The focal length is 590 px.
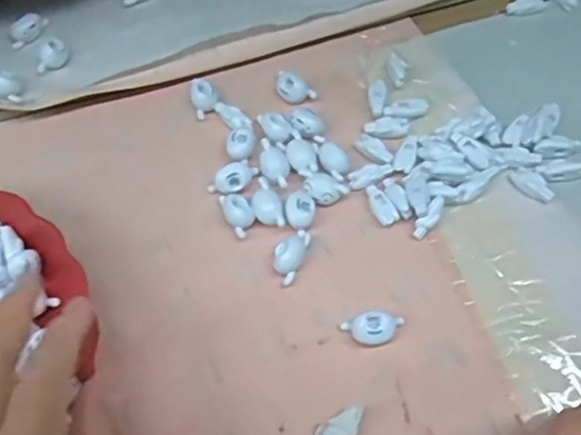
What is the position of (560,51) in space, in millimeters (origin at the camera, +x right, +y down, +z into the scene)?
(195, -119, 423)

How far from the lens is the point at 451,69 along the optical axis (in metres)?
0.42

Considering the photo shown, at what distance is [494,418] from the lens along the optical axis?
305 millimetres

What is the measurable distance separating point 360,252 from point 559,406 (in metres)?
0.13

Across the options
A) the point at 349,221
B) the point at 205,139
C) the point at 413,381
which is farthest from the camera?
the point at 205,139

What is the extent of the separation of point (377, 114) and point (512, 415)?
20.3 centimetres

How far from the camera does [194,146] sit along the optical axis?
401 millimetres

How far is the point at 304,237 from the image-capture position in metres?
0.35

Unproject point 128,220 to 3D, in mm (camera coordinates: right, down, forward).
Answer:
(-104, 2, 375)

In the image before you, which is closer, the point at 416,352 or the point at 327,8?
the point at 416,352

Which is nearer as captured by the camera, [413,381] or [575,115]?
[413,381]

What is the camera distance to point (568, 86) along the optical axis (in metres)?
0.41

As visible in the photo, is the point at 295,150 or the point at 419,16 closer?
the point at 295,150

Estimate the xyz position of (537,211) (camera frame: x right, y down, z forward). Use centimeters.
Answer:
(15.1, -0.3, 35.8)

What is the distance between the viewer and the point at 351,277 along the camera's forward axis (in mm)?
349

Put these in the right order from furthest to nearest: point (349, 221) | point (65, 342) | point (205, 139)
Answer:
point (205, 139), point (349, 221), point (65, 342)

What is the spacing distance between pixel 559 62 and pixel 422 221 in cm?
17.2

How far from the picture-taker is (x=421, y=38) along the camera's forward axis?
432 mm

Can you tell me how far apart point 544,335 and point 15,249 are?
0.30 metres

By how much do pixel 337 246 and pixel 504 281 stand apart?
3.93 inches

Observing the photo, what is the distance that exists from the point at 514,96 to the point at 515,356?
183 millimetres

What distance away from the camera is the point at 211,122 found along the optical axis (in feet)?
1.35

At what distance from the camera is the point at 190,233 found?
36.9 centimetres
